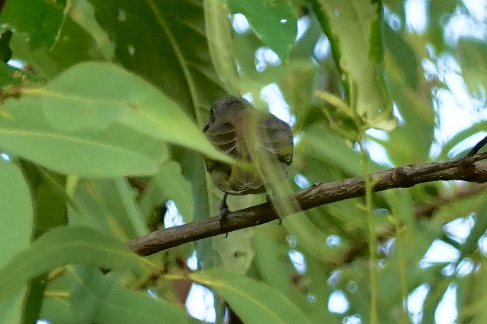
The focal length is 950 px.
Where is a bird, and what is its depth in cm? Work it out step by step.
Position in the image: (245, 148)
Opposite edges: (222, 226), (249, 102)
Size in the image = sqrt((249 - 222)^2 + (226 - 102)^2) = 127 px
Actual size: about 8.1 cm
Depth = focal length * actual size / size in the image = 950 * 8.1 / 127 = 60.6 cm
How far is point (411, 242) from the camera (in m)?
0.666
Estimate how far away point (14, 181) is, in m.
0.422
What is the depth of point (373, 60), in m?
0.457
